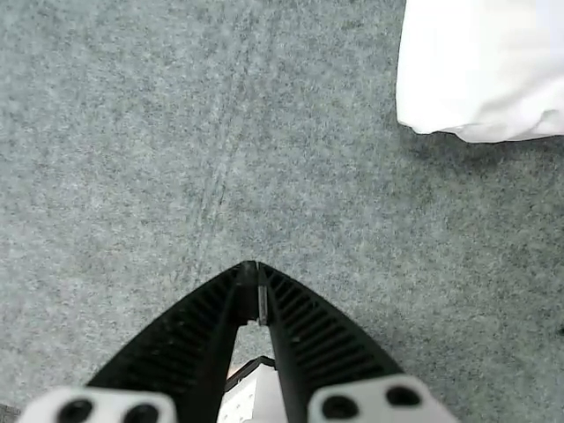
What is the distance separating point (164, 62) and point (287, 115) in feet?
0.256

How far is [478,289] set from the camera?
24.5 cm

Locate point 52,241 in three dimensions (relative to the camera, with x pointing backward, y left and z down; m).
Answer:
(-0.254, 0.138, 0.022)

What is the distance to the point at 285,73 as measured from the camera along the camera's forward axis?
233 mm

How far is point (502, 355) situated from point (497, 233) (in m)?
0.078

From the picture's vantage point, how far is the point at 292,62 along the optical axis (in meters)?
0.232

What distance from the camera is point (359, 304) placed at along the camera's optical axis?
0.819 feet

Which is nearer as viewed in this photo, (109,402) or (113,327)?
(109,402)

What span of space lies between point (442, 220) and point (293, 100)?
11.4cm

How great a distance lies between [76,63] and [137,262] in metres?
0.124

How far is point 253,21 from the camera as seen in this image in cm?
22.9

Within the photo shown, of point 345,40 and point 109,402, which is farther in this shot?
point 345,40

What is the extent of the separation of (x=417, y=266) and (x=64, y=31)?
251mm

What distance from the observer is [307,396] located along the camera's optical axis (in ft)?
0.257

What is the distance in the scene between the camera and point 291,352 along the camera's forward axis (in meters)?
0.091

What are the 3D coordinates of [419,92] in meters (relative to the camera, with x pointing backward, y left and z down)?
(-0.220, -0.080, -0.062)

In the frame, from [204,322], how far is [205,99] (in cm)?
16.6

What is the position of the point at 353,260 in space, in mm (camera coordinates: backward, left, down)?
(-246, -50, 33)

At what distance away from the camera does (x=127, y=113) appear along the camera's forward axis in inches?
9.42

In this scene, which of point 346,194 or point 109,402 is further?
point 346,194

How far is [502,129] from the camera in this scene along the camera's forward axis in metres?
0.219
